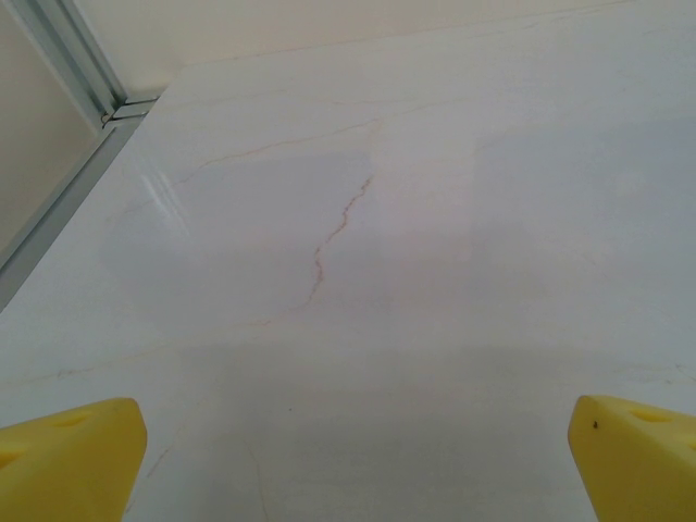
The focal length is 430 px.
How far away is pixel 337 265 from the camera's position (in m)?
0.220

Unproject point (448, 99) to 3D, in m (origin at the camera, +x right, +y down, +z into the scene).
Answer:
(0.073, -0.118, 0.312)

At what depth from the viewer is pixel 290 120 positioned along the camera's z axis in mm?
330

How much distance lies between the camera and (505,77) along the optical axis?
0.319 metres

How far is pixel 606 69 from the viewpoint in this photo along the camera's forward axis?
303 millimetres

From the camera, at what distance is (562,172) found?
239 millimetres

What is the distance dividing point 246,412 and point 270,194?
0.468 ft

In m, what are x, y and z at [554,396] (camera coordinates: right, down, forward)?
(0.076, 0.051, 0.158)

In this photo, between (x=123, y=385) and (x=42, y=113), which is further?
(x=42, y=113)

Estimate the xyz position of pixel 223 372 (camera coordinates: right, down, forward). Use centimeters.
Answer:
(-5.5, 5.0, 18.9)

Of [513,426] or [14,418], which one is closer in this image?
[513,426]

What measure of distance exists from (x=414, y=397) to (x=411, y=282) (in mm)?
58

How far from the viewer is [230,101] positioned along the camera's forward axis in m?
0.370

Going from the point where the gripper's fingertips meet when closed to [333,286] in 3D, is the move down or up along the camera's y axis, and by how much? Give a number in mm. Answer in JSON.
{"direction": "up", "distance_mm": 22}

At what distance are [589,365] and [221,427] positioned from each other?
0.483 ft

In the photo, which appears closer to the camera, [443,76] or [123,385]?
[123,385]

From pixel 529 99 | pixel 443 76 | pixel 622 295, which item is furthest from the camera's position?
pixel 443 76

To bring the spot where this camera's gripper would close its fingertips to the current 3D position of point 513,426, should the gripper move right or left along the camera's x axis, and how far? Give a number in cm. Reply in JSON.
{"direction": "right", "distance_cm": 5.8}

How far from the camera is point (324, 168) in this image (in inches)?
11.04

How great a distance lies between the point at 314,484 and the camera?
152 millimetres

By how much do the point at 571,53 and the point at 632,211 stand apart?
0.180m

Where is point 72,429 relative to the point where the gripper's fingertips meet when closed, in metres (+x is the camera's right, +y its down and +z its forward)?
(-0.052, -0.004, -0.017)

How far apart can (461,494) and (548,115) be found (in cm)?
23.8

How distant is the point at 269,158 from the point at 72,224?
14.0cm

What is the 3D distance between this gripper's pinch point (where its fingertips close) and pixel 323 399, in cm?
8.3

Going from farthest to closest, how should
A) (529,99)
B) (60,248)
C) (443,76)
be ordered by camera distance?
(443,76) → (529,99) → (60,248)

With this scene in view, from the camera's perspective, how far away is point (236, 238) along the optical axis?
0.248 meters
